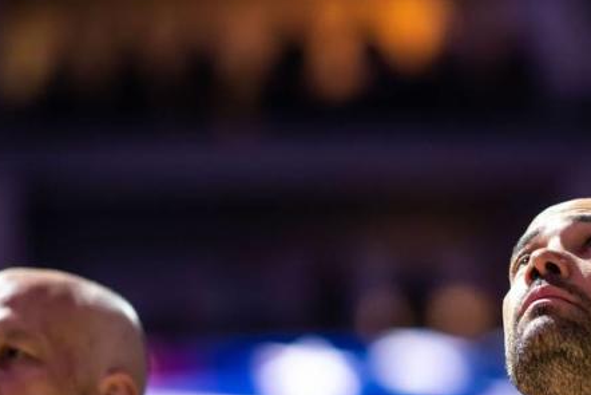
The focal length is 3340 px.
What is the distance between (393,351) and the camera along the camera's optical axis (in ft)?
33.4

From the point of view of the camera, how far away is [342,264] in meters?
12.2

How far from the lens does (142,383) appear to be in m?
5.67

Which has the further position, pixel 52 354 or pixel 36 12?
pixel 36 12

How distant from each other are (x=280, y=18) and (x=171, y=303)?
1231mm

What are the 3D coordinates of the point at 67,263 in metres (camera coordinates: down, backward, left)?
(0.25, -12.77, 0.87)

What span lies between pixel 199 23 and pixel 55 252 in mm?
1029

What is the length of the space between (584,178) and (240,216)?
202 centimetres

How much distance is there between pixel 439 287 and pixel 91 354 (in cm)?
625

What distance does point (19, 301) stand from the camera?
216 inches

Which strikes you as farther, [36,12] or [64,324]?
[36,12]

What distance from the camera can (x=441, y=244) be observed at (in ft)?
41.3

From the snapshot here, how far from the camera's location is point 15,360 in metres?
5.43

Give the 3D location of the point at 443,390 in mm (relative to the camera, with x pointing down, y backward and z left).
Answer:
(577, -10010, -443)

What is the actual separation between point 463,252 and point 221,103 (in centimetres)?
113

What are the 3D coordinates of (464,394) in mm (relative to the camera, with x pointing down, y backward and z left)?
(588, -9992, -506)

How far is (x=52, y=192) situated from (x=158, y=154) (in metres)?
1.13

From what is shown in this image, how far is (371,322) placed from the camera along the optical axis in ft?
37.8

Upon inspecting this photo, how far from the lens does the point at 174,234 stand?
12764mm

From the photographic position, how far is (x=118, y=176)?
11.8 metres
